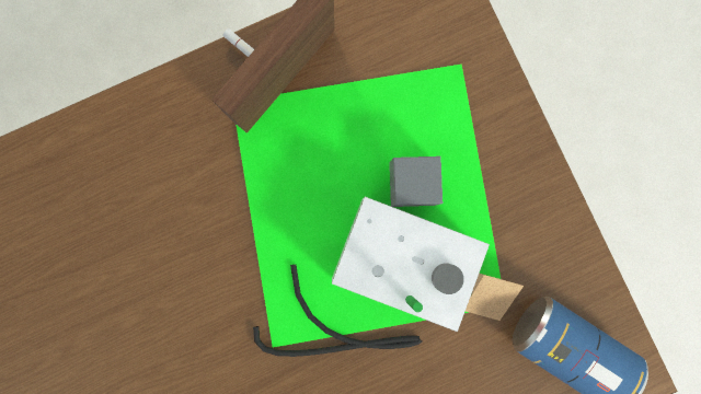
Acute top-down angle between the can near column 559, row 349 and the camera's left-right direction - 33°
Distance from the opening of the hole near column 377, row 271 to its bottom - 0.7 cm
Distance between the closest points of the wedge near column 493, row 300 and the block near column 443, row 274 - 1.0 cm
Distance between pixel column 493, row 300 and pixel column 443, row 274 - 9.4 cm
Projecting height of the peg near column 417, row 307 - 5.9 cm
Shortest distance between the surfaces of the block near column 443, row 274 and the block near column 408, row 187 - 0.4 cm
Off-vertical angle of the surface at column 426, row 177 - 90°
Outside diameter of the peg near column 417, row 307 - 0.9 cm
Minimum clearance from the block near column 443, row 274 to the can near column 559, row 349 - 6.9 cm
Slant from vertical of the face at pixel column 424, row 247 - 90°
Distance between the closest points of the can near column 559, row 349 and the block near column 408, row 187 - 14.5 cm
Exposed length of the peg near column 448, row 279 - 1.5 cm
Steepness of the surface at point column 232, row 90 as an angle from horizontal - 0°
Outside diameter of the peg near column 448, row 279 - 2.9 cm
